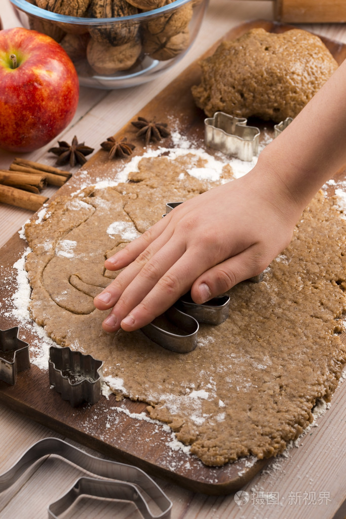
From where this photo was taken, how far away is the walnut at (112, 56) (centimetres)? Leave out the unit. 62.0
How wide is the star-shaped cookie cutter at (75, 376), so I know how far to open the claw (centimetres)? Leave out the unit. 2.8
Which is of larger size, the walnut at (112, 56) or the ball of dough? ball of dough
